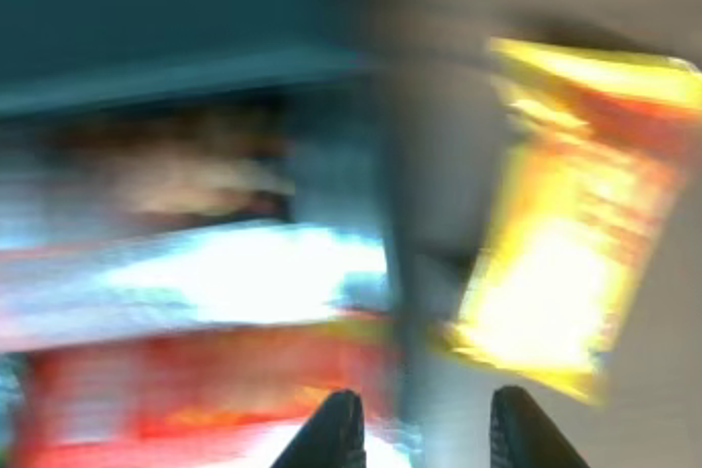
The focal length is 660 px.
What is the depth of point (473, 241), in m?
0.24
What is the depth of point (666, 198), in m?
0.24
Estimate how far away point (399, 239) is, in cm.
23.6
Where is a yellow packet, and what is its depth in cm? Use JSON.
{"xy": [621, 112], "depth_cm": 20.6}
